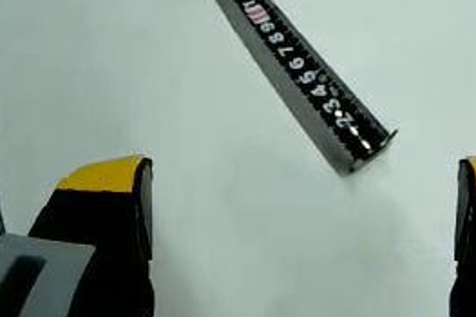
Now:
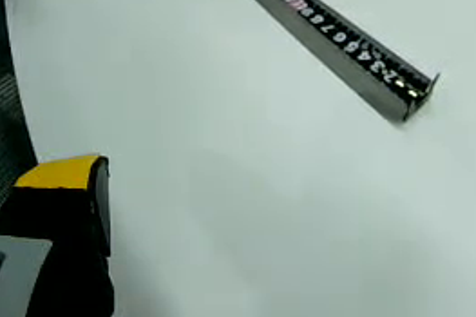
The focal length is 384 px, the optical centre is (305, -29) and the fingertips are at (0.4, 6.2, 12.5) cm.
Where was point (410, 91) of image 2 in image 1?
[363, 141]
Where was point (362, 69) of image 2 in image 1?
[313, 108]
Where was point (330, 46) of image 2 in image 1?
[283, 73]
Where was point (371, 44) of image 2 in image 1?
[330, 77]
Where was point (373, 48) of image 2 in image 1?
[331, 82]
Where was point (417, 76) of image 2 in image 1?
[373, 125]
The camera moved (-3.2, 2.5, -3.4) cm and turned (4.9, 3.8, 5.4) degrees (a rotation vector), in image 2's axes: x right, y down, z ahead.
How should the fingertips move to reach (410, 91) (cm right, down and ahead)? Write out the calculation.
Match in image 1: (363, 141)
Lens distortion: significant, but it mostly cancels in the depth
Without the rotation = (363, 141) rotated by (-4.9, -3.8, -5.4) degrees = (357, 175)
Disparity in y = 175 - 91 = 84 px
Pixels from centre = 175 - (-29) = 204 px
Depth = (focal length * move down - pixels from centre * move ahead) / disparity = (384 * 2.5 - 204 * (-3.4)) / 84 = (960 - (-693.6)) / 84 = 1653.6 / 84 = 19.7 cm
Right of the camera: about 5.7 cm
Down from the camera: about 6.5 cm
From the fingertips = (right, down, depth) - fingertips = (5.7, 6.5, 19.7) - (0.4, 6.2, 12.5) = (5.3, 0.3, 7.2) cm
Between the fingers? no
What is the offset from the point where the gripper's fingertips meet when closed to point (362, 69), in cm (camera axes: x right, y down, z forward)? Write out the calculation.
Match in image 1: (313, 108)
Lens distortion: small
Without the rotation = (313, 108) rotated by (-4.9, -3.8, -5.4) degrees = (302, 146)
Disparity in y = 146 - 69 = 77 px
Pixels from centre = 146 - (-29) = 175 px
Depth = (focal length * move down - pixels from centre * move ahead) / disparity = (384 * 2.5 - 175 * (-3.4)) / 77 = (960 - (-595)) / 77 = 1555 / 77 = 20.2 cm
Right of the camera: about 3.1 cm
Down from the camera: about 5.4 cm
From the fingertips = (right, down, depth) - fingertips = (3.1, 5.4, 20.2) - (0.4, 6.2, 12.5) = (2.7, -0.8, 7.7) cm
Between the fingers? no
